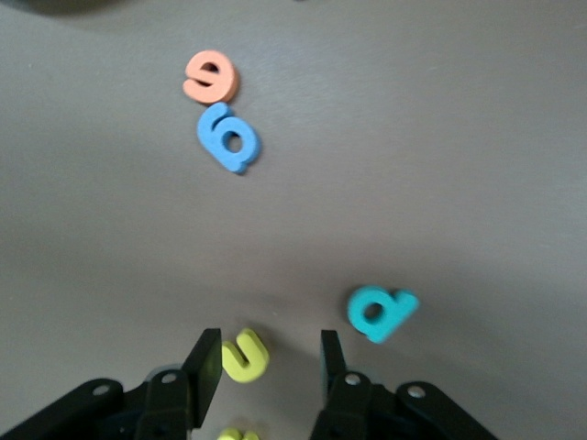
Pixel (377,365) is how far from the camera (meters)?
Approx. 0.189 meters
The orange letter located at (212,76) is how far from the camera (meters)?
Approx. 0.178 meters
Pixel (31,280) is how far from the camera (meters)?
Approx. 0.213 meters
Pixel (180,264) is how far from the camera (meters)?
Approx. 0.199 meters
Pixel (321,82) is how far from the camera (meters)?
Approx. 0.180 meters
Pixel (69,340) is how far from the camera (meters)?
Approx. 0.213 meters
